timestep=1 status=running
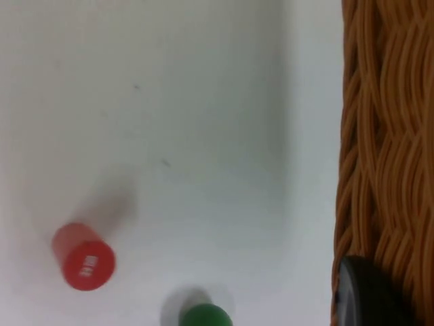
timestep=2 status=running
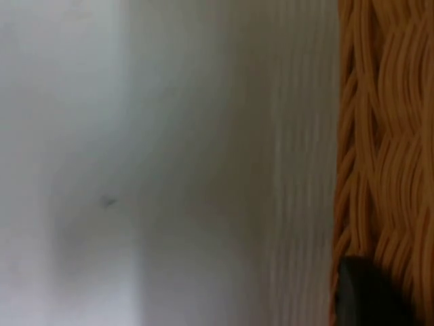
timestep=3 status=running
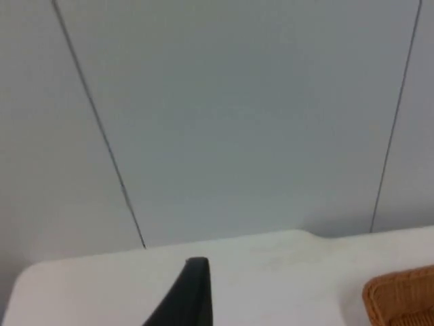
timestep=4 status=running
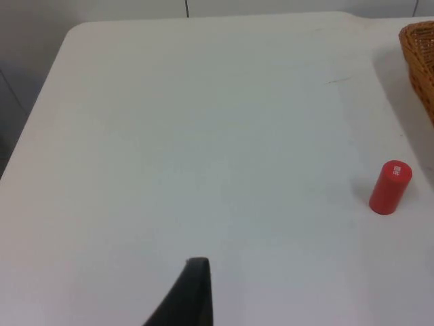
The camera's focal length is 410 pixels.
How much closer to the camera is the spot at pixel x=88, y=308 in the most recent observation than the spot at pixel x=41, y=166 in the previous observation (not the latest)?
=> 178 millimetres
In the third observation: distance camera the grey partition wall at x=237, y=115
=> about 567 millimetres
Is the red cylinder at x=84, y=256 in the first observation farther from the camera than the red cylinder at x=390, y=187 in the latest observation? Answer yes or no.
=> no
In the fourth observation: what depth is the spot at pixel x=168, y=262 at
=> about 432 millimetres
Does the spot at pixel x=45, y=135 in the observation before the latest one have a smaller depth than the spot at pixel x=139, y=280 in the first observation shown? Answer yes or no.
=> no
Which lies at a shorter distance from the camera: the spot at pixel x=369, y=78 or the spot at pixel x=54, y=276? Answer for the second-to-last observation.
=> the spot at pixel x=369, y=78
